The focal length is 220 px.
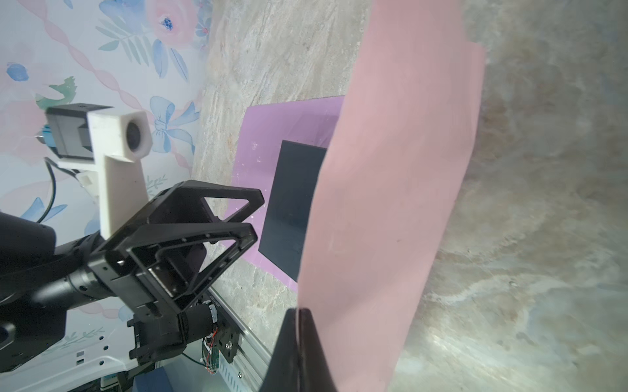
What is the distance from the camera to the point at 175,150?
0.657 metres

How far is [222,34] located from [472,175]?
601mm

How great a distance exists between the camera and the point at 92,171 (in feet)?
0.490

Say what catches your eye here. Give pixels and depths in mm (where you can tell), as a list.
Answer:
- box [295,197]: 237 mm
- paper [391,203]

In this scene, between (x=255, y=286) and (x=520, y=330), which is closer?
(x=520, y=330)

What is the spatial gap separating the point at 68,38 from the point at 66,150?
55.7 centimetres

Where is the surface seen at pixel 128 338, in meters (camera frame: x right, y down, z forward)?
(-0.281, 0.224, 0.367)

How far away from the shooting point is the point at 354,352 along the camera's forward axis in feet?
0.407

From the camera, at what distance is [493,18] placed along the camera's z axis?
0.187 metres

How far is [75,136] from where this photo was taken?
0.142 meters

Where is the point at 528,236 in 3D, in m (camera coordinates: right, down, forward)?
(0.175, 0.029, 0.167)

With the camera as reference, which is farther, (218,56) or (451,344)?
(218,56)

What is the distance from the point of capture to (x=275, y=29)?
15.62 inches

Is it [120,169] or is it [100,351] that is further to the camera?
[100,351]

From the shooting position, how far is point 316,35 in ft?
1.076

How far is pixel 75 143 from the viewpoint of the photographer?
143 mm

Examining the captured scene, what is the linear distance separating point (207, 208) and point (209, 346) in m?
0.388

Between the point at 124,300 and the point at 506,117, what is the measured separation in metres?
0.320
